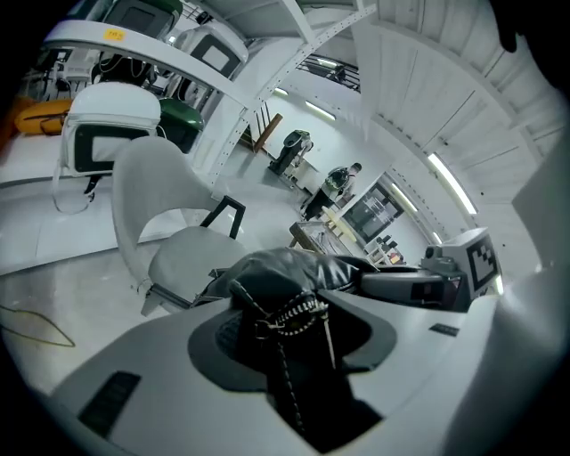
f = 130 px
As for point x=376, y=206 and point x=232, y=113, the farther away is point x=376, y=206.
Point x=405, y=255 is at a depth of 378 cm.
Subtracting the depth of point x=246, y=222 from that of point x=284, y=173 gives 208 cm.
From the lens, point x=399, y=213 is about 395 cm away.
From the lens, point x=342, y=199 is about 381 cm away.
